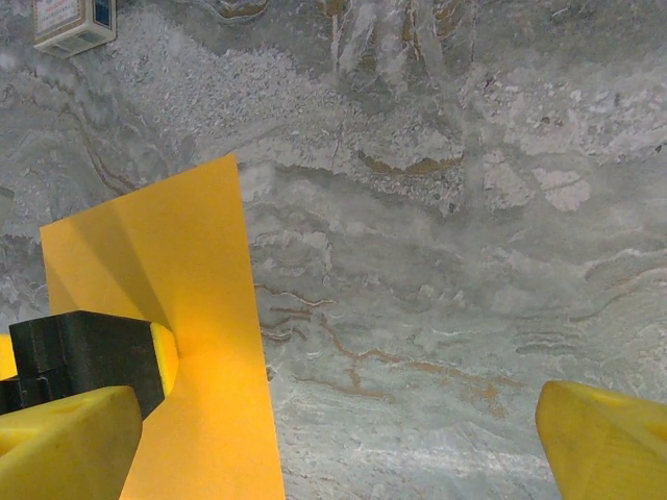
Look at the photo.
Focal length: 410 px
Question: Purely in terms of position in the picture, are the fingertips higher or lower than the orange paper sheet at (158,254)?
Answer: In the picture, the fingertips appear lower than the orange paper sheet at (158,254).

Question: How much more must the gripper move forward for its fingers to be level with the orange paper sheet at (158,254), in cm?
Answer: 13.3 centimeters from the fingertips.

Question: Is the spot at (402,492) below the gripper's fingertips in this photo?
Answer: Yes.

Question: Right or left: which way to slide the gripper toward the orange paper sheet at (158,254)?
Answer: That's left.

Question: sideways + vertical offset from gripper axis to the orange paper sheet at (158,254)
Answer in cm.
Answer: It's 9.8 centimeters to the left and 2.6 centimeters down in the gripper's frame.

